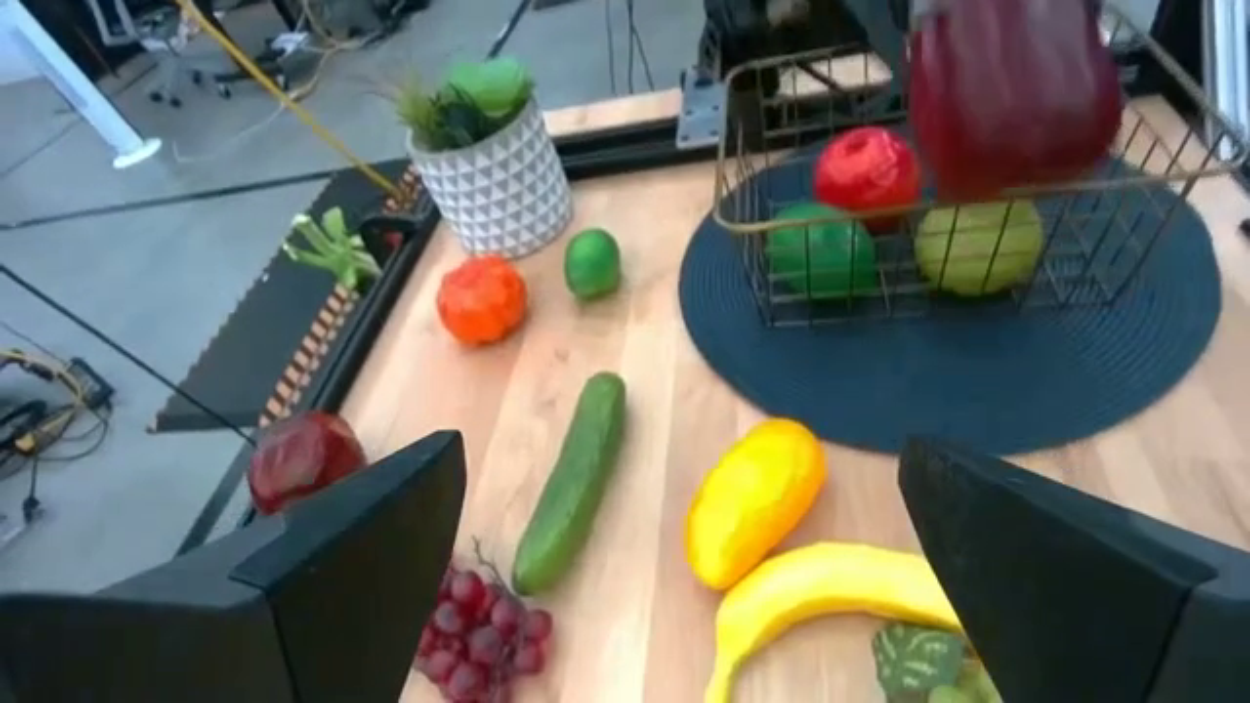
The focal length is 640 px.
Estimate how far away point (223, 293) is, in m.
2.475
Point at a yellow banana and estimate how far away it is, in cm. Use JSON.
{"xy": [831, 577], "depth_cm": 32.5}
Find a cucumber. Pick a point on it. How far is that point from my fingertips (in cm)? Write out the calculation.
Where the fingertips would meet: pixel (688, 468), depth ≈ 11.0 cm
Cucumber: pixel (561, 520), depth ≈ 38.7 cm
Forward = object depth - fingertip depth = 38.7 - 11.0 = 27.7 cm
Right of the fingertips ≈ -5.2 cm
Down from the fingertips ≈ 8.1 cm
Distance = √(forward² + right² + down²) = √(27.7² + (-5.2)² + 8.1²) = 29.3 cm
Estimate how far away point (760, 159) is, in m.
0.651
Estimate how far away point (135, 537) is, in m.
1.715
